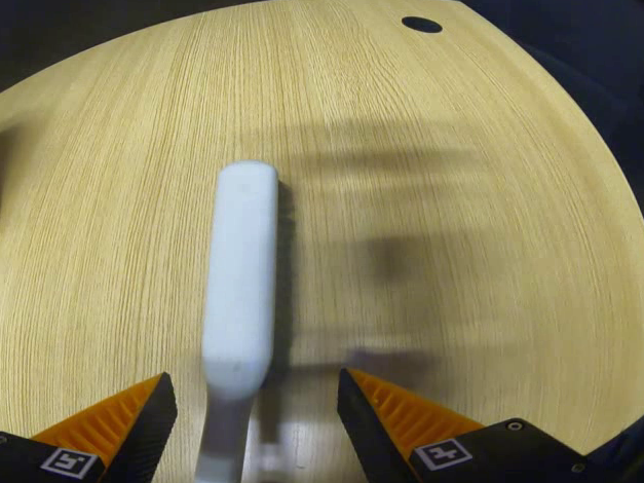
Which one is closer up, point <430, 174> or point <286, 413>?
point <286, 413>

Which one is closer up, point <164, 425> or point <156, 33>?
point <164, 425>

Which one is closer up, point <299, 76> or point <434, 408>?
point <434, 408>

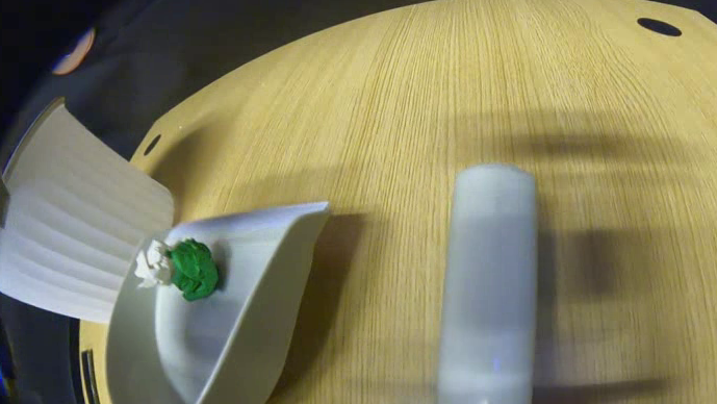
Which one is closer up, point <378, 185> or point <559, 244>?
point <559, 244>

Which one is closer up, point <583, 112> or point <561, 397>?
point <561, 397>

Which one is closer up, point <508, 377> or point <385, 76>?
point <508, 377>

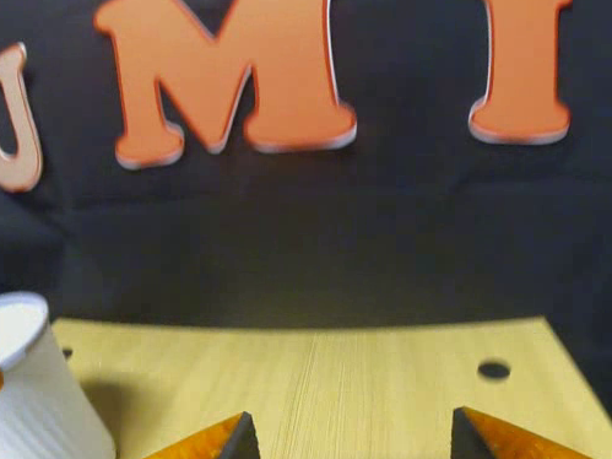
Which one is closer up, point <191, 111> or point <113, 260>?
point <191, 111>

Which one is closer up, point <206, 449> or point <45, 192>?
point <206, 449>

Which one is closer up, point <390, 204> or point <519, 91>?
point <519, 91>

